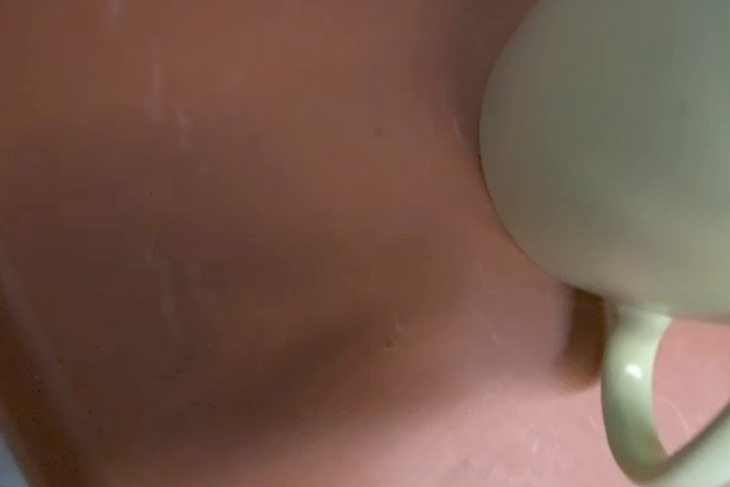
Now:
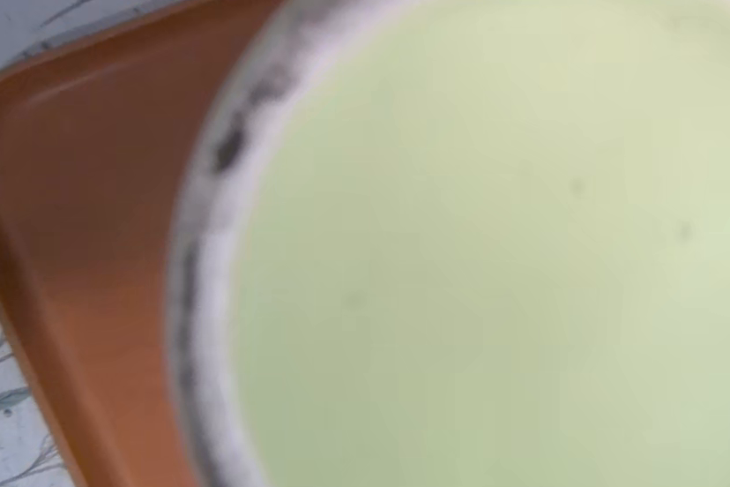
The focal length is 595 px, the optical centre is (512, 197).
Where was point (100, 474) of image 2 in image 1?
[20, 374]
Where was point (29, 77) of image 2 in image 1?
out of view
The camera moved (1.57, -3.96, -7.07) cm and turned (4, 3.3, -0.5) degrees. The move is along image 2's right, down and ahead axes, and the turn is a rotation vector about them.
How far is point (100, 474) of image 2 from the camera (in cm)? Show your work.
Match in image 1: (20, 374)
Lens distortion: small, but non-square pixels can throw off triangulation
Depth by eye ≈ 19.7 cm
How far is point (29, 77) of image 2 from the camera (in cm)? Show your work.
Match in image 1: out of view, so can't triangulate
Depth by eye ≈ 19.9 cm
